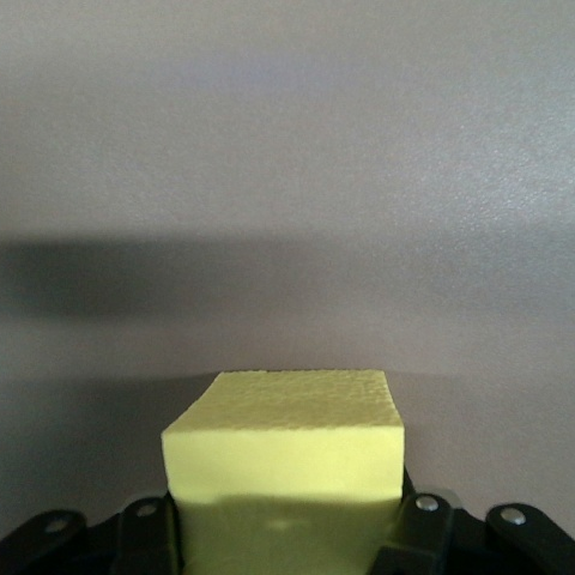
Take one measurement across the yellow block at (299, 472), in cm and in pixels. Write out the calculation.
True size ≈ 5.6 cm
Edge pixels: (167, 472), (401, 472)
Apparent size = 401 − 167 = 234 px
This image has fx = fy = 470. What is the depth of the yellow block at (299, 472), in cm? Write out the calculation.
Depth = focal length × true size ÷ apparent size = 470 × 5.6 ÷ 234 = 11.2 cm
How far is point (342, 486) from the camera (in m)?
0.11
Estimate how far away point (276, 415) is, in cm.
11.8
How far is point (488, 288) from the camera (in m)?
0.17
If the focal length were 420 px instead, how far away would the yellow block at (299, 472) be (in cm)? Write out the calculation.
Depth = focal length × true size ÷ apparent size = 420 × 5.6 ÷ 234 = 10.1 cm
